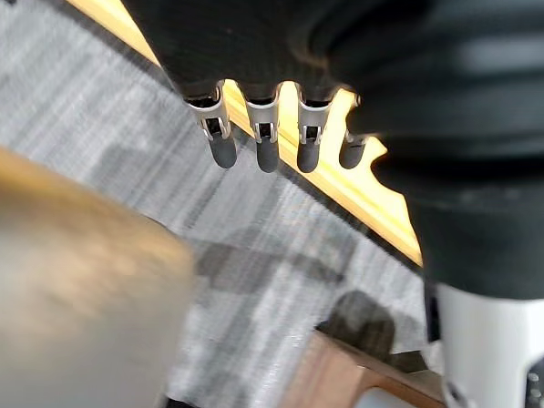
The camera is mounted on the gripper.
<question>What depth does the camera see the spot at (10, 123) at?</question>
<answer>I'd estimate 452 millimetres.</answer>
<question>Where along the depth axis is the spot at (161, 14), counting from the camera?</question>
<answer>I'd estimate 64 millimetres.</answer>
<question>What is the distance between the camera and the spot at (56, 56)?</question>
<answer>About 478 millimetres.</answer>
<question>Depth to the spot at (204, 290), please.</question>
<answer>It's roughly 525 millimetres from the lens.</answer>
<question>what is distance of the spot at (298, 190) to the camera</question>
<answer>The depth is 603 millimetres.</answer>
